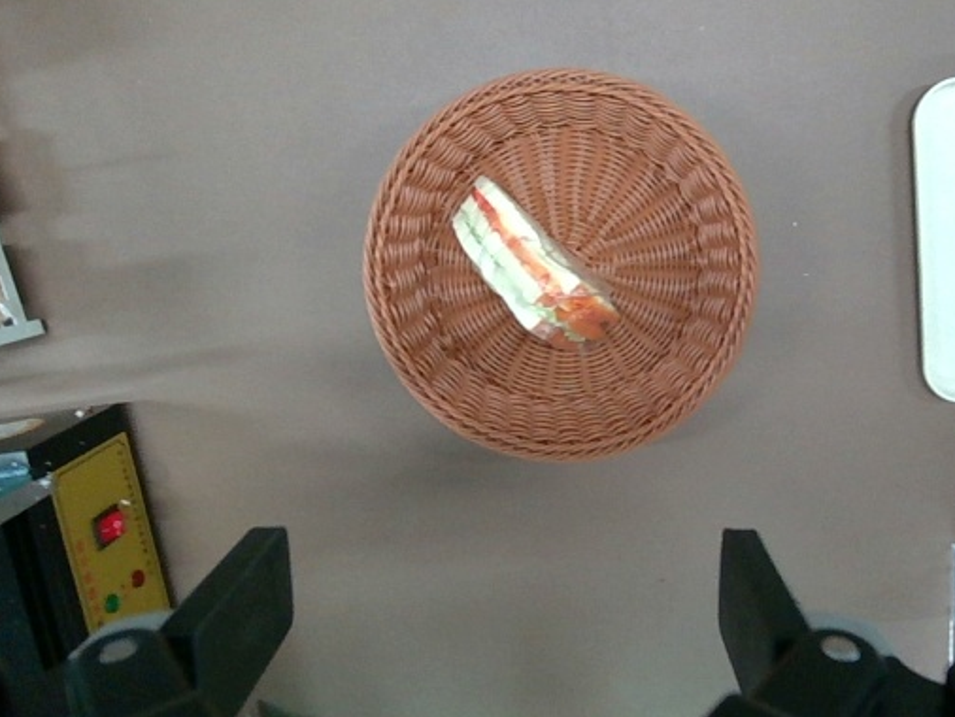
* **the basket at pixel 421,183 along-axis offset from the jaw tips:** 40.8 centimeters
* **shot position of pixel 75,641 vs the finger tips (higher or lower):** lower
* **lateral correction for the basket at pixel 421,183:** left: 9.4 centimeters
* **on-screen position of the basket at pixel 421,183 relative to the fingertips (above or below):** above
